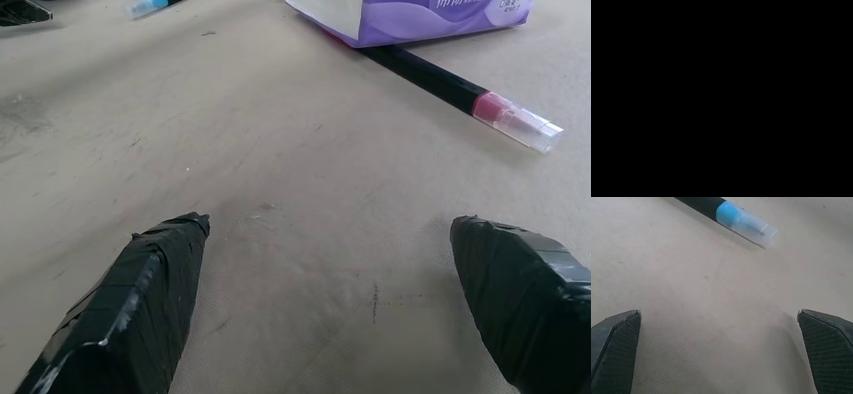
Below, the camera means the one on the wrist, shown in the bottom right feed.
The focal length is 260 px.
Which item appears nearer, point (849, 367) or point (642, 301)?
point (849, 367)

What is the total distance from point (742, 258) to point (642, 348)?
0.06m

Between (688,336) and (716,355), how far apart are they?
0.01 m

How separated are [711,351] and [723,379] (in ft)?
0.04

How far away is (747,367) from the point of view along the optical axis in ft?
0.33

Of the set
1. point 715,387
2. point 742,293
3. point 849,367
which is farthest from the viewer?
point 742,293

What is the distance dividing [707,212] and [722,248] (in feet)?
0.09

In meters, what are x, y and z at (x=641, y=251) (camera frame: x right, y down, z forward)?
(-0.039, -0.021, 0.124)

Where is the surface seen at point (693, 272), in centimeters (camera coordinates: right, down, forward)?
(-1.3, -1.0, 12.1)

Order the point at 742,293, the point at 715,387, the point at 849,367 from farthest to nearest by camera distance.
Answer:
the point at 742,293, the point at 715,387, the point at 849,367

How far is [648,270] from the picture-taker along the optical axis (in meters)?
0.12

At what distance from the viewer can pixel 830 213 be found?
15.8 centimetres

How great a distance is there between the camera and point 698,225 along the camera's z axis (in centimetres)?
13.9

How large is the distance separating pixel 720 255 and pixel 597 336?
74mm

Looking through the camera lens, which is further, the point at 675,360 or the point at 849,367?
the point at 675,360

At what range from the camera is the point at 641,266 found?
0.390 ft

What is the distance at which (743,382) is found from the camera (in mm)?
95

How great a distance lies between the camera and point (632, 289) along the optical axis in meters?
0.11

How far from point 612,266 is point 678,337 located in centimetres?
4.7

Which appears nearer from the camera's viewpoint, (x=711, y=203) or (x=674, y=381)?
(x=674, y=381)

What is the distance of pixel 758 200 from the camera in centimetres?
15.5

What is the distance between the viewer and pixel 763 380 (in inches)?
3.82

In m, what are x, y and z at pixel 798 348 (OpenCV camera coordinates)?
(0.030, 0.021, 0.106)
